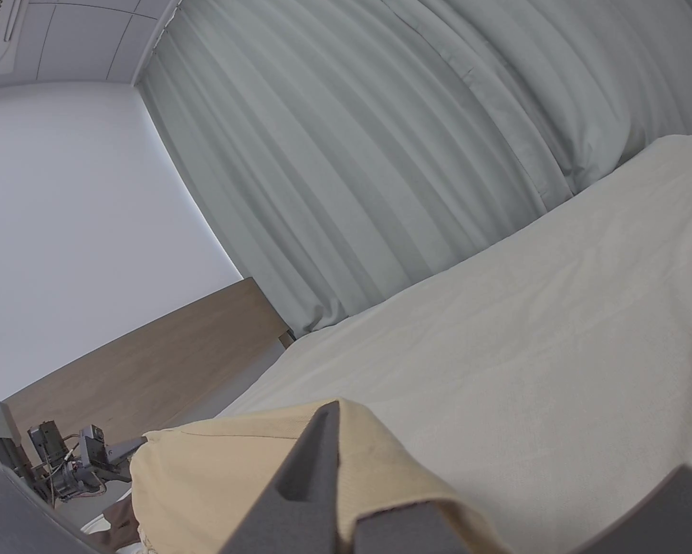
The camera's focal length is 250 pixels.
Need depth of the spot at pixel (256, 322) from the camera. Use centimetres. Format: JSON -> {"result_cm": 129.3}
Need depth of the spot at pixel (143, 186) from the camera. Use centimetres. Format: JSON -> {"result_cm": 118.7}
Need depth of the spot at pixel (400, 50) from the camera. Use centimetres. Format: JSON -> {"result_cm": 73.7}
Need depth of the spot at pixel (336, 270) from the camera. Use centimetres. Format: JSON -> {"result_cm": 121.1}
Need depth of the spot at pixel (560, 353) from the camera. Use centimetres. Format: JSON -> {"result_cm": 23.4}
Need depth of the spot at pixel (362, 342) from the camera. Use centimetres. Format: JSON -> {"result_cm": 75.2}
